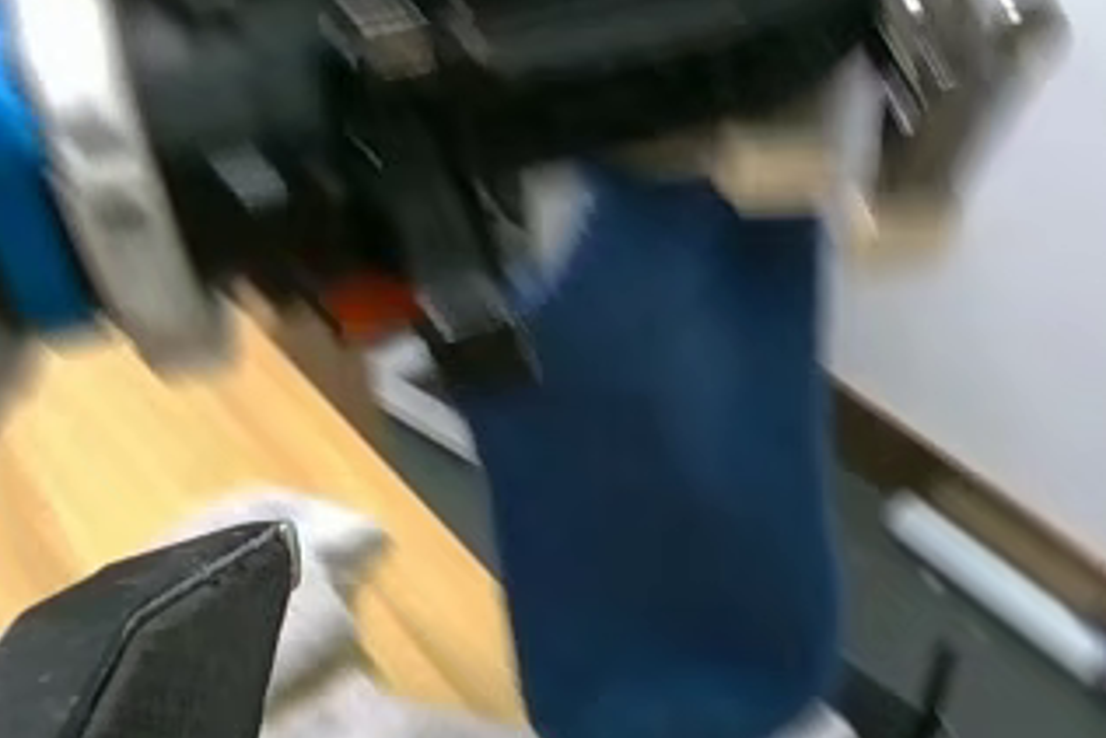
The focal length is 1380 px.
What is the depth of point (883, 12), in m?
0.205
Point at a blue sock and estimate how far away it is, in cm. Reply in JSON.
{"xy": [659, 470], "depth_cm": 30.0}
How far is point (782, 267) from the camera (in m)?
0.294
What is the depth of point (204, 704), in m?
0.085
